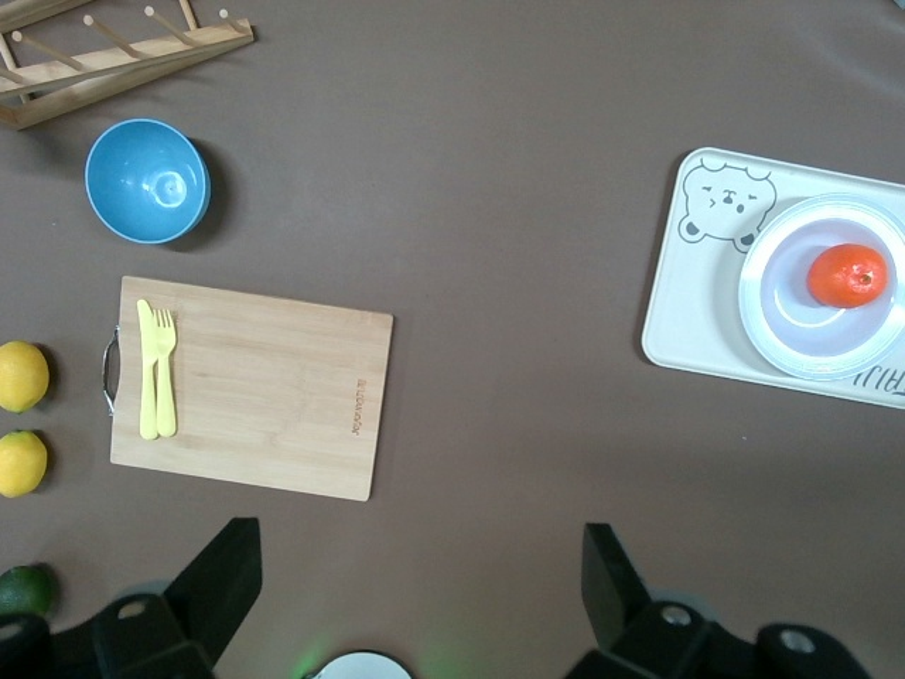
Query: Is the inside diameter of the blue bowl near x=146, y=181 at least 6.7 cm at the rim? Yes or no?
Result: Yes
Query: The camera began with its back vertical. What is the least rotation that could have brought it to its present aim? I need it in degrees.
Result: 83
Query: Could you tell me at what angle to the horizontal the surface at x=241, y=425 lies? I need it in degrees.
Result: 1
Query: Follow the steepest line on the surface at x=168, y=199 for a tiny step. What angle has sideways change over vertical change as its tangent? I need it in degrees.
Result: 86
